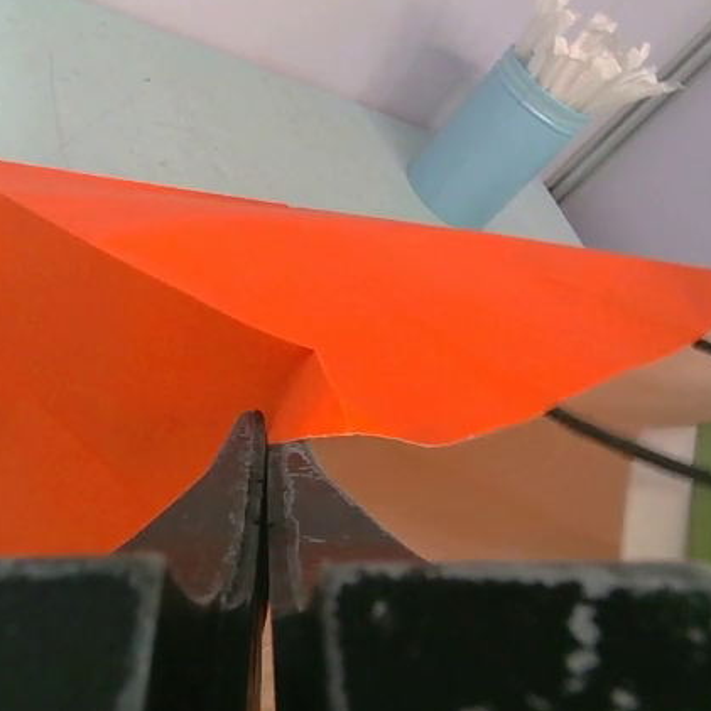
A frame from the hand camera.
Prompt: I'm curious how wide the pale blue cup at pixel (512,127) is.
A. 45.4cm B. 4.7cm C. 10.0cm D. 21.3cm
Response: C.

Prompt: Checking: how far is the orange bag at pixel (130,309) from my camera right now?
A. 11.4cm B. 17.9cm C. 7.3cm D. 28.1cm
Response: B.

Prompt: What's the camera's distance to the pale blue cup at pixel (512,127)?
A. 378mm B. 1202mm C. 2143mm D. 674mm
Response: D.

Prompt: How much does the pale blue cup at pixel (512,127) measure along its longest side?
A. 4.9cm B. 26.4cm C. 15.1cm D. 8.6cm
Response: C.

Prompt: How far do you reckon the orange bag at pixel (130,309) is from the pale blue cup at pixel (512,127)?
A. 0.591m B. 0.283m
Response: A.

